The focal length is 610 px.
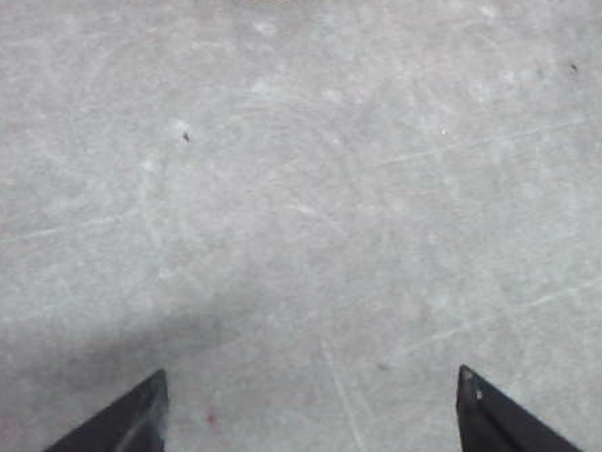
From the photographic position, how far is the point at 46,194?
0.23 m

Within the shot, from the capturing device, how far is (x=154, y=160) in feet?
0.81

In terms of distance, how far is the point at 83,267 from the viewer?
22.5 centimetres

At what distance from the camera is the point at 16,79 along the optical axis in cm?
24.5

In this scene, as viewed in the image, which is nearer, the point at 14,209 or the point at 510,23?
the point at 14,209

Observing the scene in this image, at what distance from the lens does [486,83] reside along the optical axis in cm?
31.2

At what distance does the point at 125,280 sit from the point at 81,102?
0.08m

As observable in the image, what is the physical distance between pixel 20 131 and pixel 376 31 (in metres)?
0.17

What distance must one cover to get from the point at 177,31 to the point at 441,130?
0.422 feet

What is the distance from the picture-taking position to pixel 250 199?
25.3 centimetres

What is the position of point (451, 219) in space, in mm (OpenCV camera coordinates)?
(68, -3, 276)

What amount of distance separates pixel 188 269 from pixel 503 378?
137 millimetres

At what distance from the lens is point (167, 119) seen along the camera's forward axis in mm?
256

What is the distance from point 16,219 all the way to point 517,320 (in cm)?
20.5

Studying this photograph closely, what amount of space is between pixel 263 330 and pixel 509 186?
0.461 ft

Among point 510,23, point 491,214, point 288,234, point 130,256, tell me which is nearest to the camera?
point 130,256

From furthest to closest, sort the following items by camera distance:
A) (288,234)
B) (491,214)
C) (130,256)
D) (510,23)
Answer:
(510,23)
(491,214)
(288,234)
(130,256)

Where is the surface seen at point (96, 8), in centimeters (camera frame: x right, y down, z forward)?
(-8.6, -9.2, 26.6)

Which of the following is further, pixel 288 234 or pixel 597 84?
pixel 597 84

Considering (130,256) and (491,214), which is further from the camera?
(491,214)

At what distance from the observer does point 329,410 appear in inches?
9.02

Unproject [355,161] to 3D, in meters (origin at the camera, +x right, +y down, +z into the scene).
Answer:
(0.024, -0.029, 0.273)

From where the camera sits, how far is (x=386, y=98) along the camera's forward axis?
29.1 centimetres
